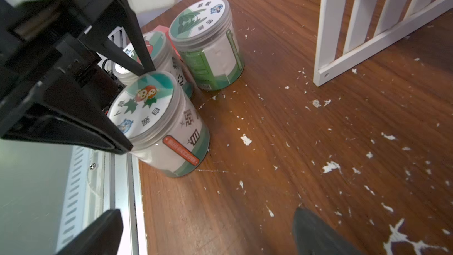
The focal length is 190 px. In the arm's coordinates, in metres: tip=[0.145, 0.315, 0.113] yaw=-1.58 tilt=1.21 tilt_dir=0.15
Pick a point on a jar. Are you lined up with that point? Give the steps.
Jar: pixel (153, 112)
Spot straight below the gripper: (251, 251)
Gap right in the picture ≈ -0.057 m
Gap up in the picture ≈ 0.091 m
Picture right, in the arm's axes = (cos(yaw), sin(yaw)) = (cos(-1.58), sin(-1.58)) = (-0.009, -1.000)
Picture up, in the arm's axes = (-sin(yaw), cos(yaw)) = (1.000, -0.009)
Move = gap right · picture right + gap up · picture up = -0.057 · (-0.009, -1.000) + 0.091 · (1.000, -0.009) = (0.092, 0.056) m
Goal = tip + move = (0.145, 0.315) + (0.092, 0.056) = (0.237, 0.371) m
Length of the move = √(0.092² + 0.056²) = 0.108 m
Lined up (within 0.02 m)? 0.108 ≥ 0.02, so no
